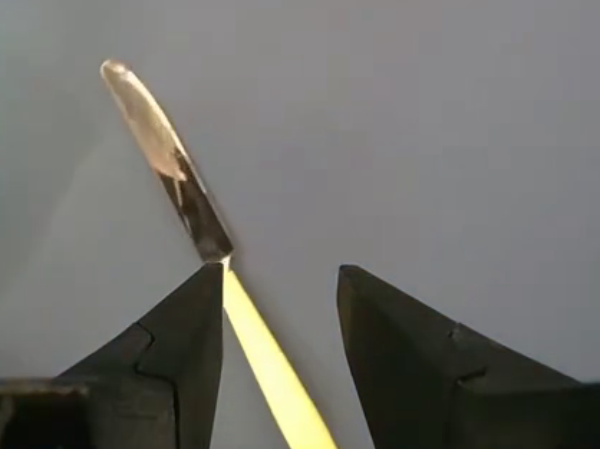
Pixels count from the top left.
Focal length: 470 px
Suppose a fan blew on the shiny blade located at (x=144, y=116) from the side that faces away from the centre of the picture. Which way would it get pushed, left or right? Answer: right
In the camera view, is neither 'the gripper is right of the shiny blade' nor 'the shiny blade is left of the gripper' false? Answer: yes
